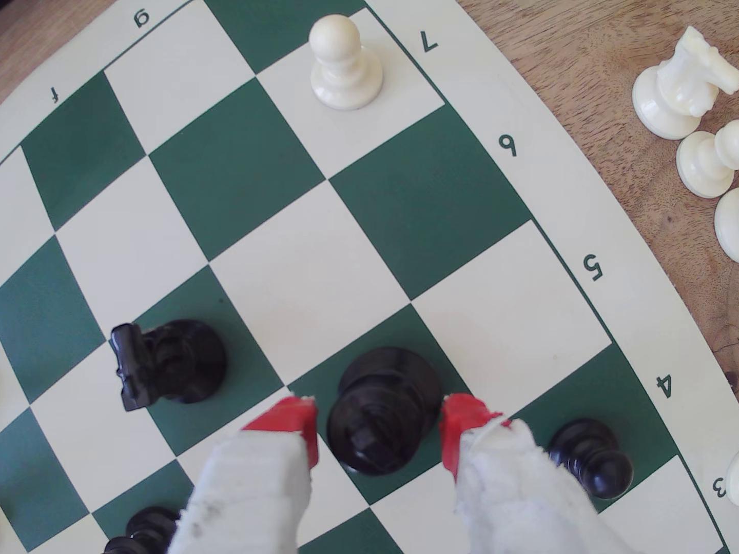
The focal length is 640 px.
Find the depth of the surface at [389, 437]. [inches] 4.1 inches
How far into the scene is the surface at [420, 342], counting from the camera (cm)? 15.1 centimetres
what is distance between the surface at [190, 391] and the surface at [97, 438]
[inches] 1.5 inches
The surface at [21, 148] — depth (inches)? 6.6 inches
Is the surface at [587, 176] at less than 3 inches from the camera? Nope
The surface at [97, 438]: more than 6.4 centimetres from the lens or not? Yep
